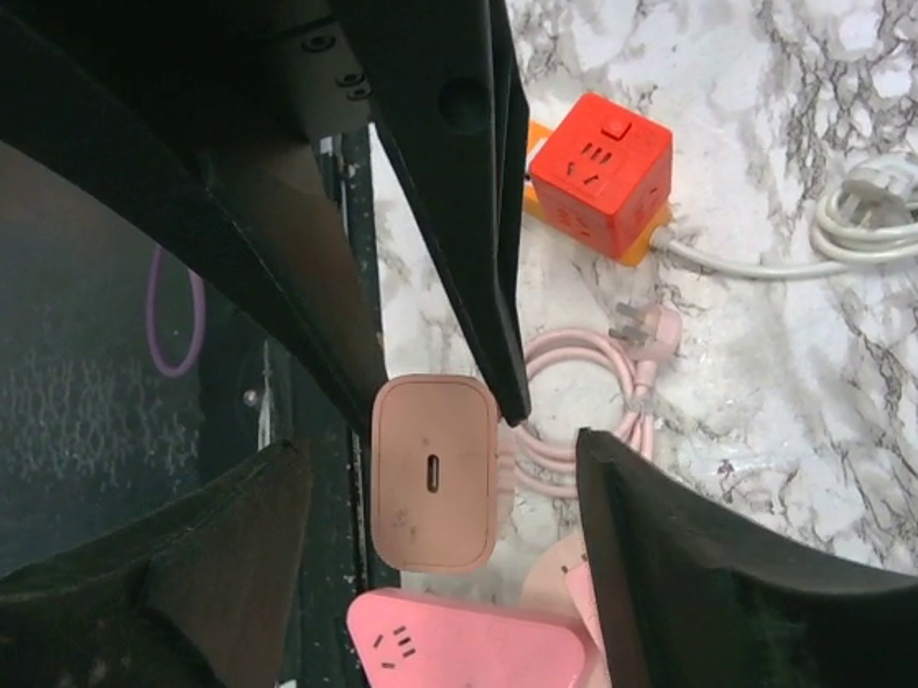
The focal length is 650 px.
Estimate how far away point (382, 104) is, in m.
0.092
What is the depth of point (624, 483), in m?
0.108
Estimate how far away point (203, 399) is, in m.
0.496
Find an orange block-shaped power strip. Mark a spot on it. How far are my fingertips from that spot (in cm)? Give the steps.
Where the fingertips would meet: at (448, 446), depth: about 14.9 cm
Orange block-shaped power strip: at (602, 168), depth: about 34.7 cm
Ahead = object depth - fingertip depth = 34.7 - 14.9 = 19.8 cm
Right of the fingertips: about 7.5 cm
Down from the fingertips: about -12.3 cm
Distance = sqrt(ahead^2 + right^2 + down^2) = sqrt(19.8^2 + 7.5^2 + (-12.3)^2) = 24.5 cm
